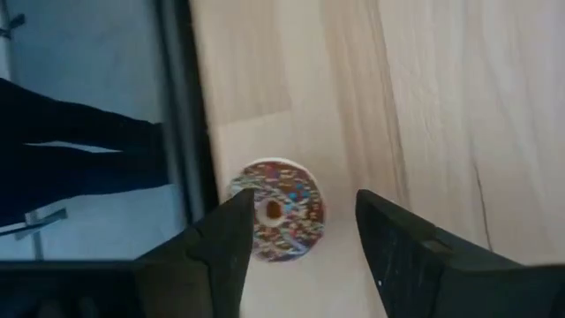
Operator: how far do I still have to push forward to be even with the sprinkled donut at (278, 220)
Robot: Roughly 1.5 cm
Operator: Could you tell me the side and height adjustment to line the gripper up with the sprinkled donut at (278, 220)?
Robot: 1.2 cm to the left, then 1.5 cm down
